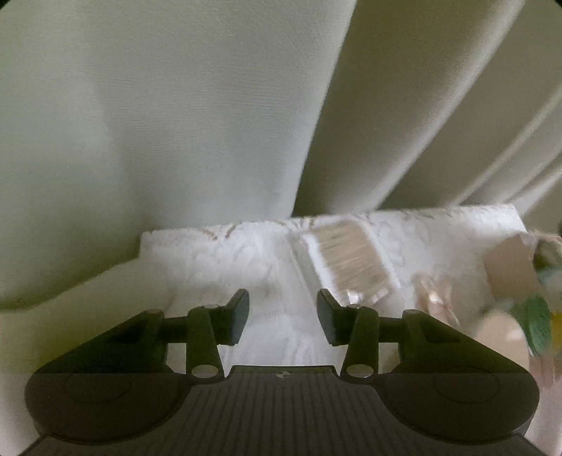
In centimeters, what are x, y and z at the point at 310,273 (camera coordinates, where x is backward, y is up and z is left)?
(-23.2, -3.4, -2.4)

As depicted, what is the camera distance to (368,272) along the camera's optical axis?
0.793 ft

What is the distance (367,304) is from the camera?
0.224 m

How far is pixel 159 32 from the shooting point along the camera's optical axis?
78 millimetres

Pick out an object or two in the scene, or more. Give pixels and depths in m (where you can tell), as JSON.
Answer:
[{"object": "white cloth", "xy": [211, 253], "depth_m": 0.226}, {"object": "tan box", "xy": [509, 267]}]

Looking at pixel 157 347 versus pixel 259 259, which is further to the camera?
pixel 259 259

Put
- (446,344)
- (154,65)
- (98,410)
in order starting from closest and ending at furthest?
(98,410), (446,344), (154,65)

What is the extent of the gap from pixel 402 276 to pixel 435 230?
0.306 ft

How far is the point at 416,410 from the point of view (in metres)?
0.044

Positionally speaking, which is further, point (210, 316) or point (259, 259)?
point (259, 259)

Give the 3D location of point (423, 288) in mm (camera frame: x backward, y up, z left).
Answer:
(-241, -54, -145)

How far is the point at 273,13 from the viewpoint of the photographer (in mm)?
85

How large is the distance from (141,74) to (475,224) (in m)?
0.419

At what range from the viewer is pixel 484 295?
0.251 m

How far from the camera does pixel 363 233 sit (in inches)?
10.35

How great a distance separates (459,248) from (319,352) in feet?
0.748

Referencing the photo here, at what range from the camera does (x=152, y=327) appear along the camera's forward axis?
0.252 feet

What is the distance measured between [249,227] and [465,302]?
0.256 metres
